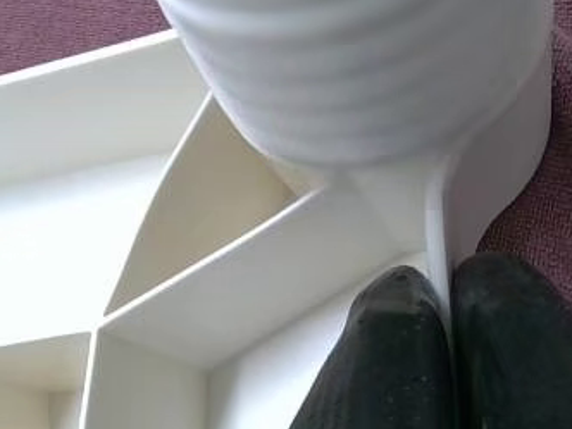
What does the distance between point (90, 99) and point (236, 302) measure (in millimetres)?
67

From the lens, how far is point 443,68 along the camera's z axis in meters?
0.080

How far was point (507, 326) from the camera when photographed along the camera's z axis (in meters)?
0.069

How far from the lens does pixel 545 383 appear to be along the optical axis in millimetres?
61

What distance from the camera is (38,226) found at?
0.602ft

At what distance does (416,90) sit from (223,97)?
0.090 feet

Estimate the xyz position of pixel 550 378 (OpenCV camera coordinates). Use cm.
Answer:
(2.4, 1.5, 6.1)

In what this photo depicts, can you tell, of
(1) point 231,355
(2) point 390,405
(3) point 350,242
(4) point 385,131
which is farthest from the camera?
(1) point 231,355

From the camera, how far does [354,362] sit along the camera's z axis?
0.068 meters

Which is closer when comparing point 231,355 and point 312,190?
point 312,190

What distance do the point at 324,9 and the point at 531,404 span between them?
0.043m

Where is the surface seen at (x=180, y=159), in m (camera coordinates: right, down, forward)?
(-0.019, -0.010, 0.136)

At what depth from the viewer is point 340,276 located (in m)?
0.122

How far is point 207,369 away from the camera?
0.142 metres

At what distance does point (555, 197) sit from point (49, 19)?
0.537 ft

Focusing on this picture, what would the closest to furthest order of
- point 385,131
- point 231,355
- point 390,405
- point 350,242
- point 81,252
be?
1. point 390,405
2. point 385,131
3. point 350,242
4. point 231,355
5. point 81,252

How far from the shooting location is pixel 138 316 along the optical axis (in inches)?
4.95

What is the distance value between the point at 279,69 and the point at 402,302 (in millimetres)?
29

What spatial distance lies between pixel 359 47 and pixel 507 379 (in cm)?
3.7

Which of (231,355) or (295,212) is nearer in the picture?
(295,212)

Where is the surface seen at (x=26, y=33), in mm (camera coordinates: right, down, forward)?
(-76, -54, 224)

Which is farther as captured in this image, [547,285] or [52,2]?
[52,2]

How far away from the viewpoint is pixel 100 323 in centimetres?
12.7
